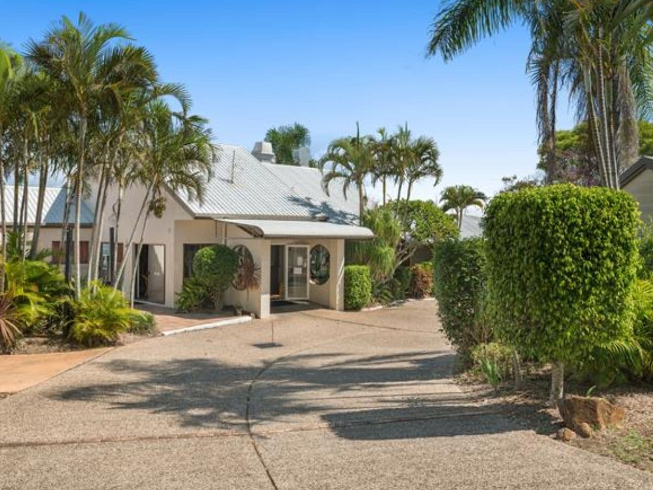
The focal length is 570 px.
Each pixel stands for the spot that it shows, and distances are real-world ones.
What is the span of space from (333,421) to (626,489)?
134 inches

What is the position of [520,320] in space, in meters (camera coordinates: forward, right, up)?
(7.25, 2.47, -0.97)

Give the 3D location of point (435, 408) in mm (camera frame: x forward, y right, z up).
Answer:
(7636, 1465, -2188)

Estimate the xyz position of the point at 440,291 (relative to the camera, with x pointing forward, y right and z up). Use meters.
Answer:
(10.31, 2.07, -0.84)

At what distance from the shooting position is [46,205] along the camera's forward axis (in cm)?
2872

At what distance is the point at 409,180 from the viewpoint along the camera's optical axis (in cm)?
2246

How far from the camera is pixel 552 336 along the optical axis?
6.88 metres

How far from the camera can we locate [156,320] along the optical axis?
16212 millimetres

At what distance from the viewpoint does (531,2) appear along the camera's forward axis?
10.9 m

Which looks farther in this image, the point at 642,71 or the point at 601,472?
the point at 642,71

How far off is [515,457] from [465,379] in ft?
12.3

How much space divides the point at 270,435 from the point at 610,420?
3863 mm

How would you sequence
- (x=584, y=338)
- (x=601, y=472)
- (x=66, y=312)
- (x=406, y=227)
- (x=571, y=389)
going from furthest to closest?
(x=406, y=227) > (x=66, y=312) > (x=571, y=389) > (x=584, y=338) > (x=601, y=472)

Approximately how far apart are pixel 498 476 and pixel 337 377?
4.98 meters

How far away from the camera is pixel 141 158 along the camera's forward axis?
15.2 m

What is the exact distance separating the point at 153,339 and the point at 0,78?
6.55 metres

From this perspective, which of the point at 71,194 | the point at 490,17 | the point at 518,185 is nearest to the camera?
the point at 490,17

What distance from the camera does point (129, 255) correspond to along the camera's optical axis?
21.7m

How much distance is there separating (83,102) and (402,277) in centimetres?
1498

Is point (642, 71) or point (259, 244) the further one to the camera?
point (259, 244)

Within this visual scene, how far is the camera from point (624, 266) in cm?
691

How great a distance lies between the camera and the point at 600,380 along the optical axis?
790 cm

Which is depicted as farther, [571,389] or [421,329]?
[421,329]
